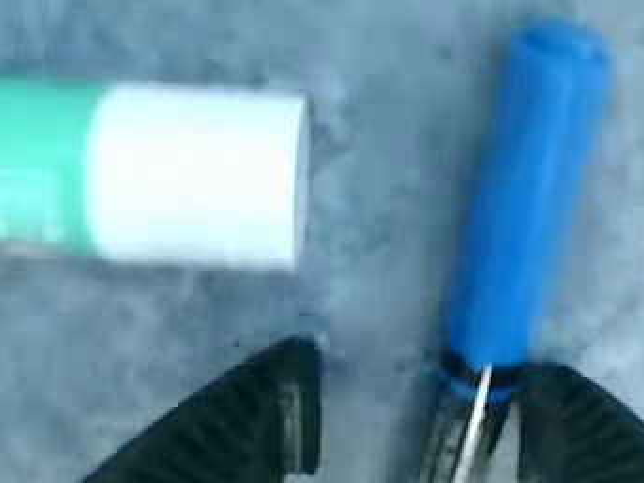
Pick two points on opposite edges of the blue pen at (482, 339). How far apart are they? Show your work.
Physical size ≈ 1.1 cm
Edges: (447, 330), (526, 350)
Size in the image = √((526 − 447)² + (350 − 330)²) = 81 px
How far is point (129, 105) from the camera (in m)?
0.100
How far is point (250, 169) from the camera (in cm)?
9.7
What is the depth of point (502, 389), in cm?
12.2
